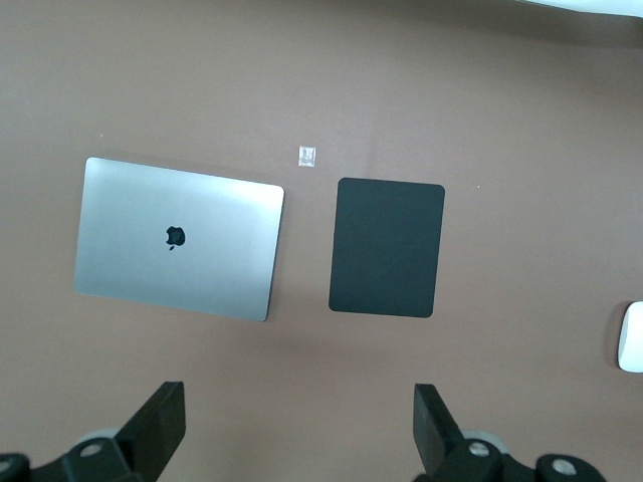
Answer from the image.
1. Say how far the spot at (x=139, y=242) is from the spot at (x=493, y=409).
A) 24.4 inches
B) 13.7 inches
A)
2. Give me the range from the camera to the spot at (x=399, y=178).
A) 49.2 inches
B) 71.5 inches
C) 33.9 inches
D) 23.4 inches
D)
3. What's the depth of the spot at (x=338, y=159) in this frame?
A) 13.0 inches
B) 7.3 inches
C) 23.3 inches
C)
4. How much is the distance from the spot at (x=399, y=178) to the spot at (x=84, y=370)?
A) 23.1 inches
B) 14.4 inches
A)
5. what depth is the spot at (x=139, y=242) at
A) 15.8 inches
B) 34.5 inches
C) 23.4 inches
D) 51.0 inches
C)
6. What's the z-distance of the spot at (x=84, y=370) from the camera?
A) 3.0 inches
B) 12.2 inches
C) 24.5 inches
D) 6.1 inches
C)
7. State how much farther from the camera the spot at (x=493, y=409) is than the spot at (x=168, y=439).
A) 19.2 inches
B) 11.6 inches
A)
